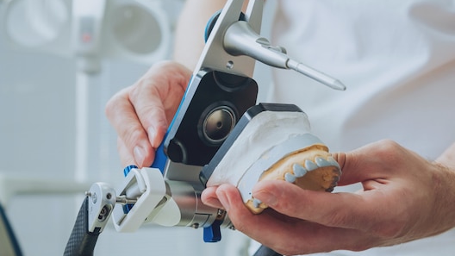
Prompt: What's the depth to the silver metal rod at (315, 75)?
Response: approximately 0.689 meters

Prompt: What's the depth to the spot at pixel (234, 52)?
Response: approximately 0.747 meters

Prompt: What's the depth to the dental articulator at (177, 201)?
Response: approximately 0.736 meters

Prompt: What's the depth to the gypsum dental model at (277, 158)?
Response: approximately 0.704 meters

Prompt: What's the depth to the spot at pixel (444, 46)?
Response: approximately 1.014 meters

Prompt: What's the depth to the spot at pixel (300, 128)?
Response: approximately 0.732 meters

